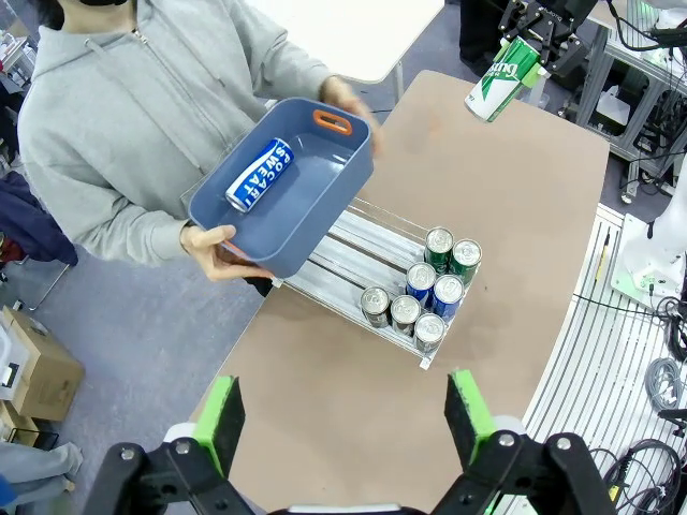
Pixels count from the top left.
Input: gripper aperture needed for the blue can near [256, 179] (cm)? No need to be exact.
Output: 5 cm
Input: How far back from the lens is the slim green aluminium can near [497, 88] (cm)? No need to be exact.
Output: 46 cm
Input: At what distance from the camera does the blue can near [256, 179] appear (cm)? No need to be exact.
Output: 64 cm
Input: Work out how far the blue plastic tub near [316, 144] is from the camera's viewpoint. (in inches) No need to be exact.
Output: 28 in
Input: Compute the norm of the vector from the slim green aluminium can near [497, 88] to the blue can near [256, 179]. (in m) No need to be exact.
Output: 0.41 m
